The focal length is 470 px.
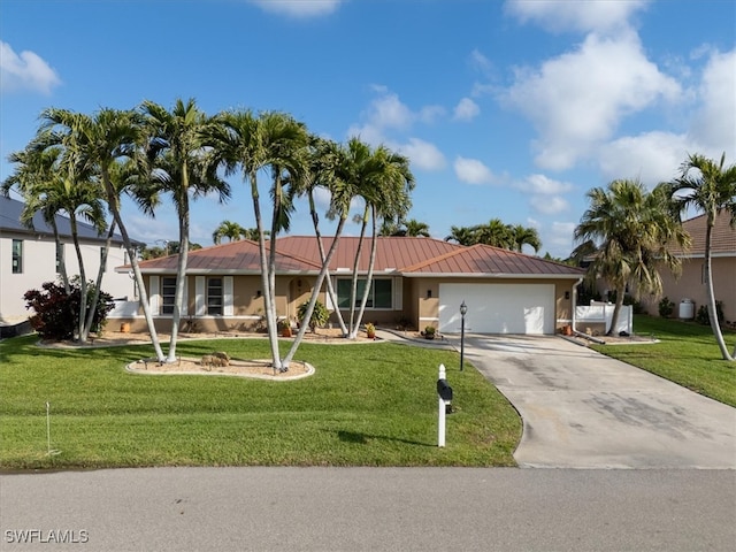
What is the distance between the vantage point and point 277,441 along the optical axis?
249 inches

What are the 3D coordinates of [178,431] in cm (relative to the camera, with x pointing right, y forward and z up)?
(-269, 668, -221)

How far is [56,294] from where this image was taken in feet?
50.2

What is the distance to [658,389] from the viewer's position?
32.6ft

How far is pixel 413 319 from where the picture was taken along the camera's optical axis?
1872 cm

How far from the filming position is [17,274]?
24016 mm

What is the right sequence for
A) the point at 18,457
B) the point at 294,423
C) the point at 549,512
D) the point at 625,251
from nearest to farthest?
the point at 549,512
the point at 18,457
the point at 294,423
the point at 625,251

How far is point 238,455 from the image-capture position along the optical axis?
584 cm

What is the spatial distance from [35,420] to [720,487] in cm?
940

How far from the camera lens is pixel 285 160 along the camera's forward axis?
10047 mm

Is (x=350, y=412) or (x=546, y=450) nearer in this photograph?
(x=546, y=450)

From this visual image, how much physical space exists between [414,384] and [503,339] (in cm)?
752

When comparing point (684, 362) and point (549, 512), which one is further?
point (684, 362)

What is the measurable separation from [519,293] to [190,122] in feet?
42.6

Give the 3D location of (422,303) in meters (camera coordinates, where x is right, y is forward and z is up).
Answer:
(2.05, 17.66, -1.01)

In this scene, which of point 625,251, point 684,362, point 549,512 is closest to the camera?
point 549,512

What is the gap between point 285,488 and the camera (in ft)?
16.5

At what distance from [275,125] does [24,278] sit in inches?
857

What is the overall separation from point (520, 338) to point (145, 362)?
12093 millimetres

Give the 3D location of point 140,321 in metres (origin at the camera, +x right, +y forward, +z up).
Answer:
(-8.52, 17.66, -1.70)

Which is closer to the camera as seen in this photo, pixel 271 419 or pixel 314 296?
pixel 271 419

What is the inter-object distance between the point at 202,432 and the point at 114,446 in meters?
1.10

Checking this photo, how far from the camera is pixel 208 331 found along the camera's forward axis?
17656 millimetres
